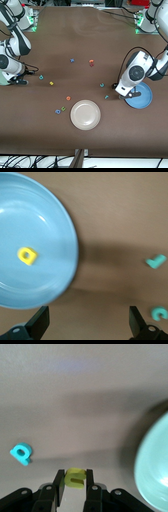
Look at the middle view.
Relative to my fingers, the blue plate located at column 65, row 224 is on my left.
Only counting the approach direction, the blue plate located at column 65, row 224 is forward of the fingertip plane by 3.3 centimeters.
